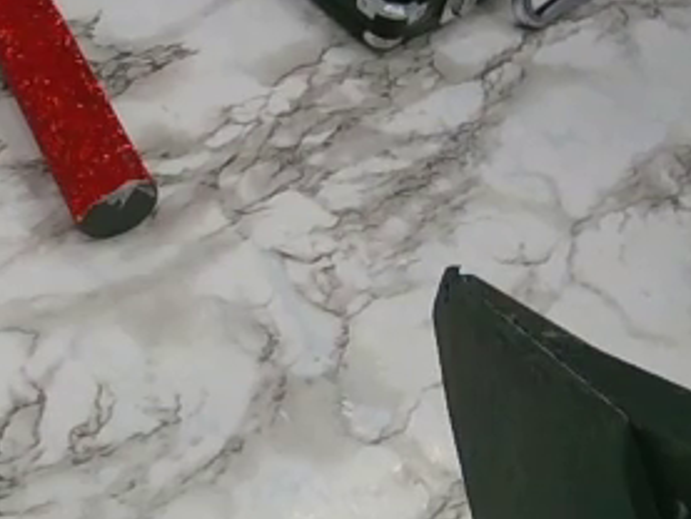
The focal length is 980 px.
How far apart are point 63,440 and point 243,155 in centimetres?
17.4

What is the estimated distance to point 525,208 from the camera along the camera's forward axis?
1.706ft

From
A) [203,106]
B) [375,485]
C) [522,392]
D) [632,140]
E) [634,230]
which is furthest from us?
[632,140]

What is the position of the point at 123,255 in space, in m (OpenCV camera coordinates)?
(-0.100, -0.002, 0.434)

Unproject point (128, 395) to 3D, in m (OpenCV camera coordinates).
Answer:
(-0.089, 0.056, 0.398)

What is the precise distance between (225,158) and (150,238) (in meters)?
0.064

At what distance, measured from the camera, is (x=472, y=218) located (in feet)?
1.658

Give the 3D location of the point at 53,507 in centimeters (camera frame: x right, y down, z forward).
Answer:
(-11.0, 9.3, 36.4)

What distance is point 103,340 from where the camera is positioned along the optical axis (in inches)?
16.06

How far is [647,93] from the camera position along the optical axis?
0.600 meters

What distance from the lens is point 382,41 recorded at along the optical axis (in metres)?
0.544

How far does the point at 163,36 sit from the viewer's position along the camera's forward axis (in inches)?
20.44

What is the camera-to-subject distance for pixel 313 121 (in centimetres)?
51.4

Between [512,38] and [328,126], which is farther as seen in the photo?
[512,38]

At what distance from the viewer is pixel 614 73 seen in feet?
1.977

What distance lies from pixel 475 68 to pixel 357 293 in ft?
0.599

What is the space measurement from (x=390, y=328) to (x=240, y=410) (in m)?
0.083

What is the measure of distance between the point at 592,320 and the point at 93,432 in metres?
0.244

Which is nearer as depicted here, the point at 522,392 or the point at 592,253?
the point at 522,392

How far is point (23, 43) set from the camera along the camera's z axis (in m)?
0.442

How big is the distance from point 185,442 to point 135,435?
0.80 inches

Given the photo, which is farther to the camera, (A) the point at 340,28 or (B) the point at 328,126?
(A) the point at 340,28

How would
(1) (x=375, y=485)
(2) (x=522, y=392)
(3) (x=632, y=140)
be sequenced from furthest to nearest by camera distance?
(3) (x=632, y=140), (1) (x=375, y=485), (2) (x=522, y=392)
